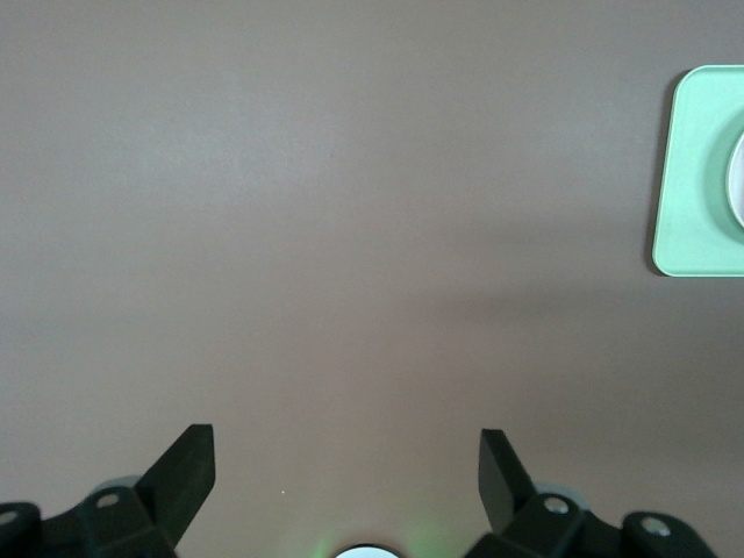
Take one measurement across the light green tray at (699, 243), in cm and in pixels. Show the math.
Real size: about 26.6 cm
Edge pixels: (698, 68), (698, 276)
Size in pixels = 276 - 68 = 208 px
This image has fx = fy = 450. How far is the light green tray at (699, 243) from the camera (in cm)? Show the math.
Depth = focal length * real size / size in pixels = 450 * 26.6 / 208 = 57.5 cm
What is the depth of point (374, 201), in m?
0.604
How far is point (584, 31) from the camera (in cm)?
55.5
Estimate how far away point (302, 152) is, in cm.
59.1
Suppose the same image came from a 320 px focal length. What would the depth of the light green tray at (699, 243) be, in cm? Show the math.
Depth = focal length * real size / size in pixels = 320 * 26.6 / 208 = 40.9 cm
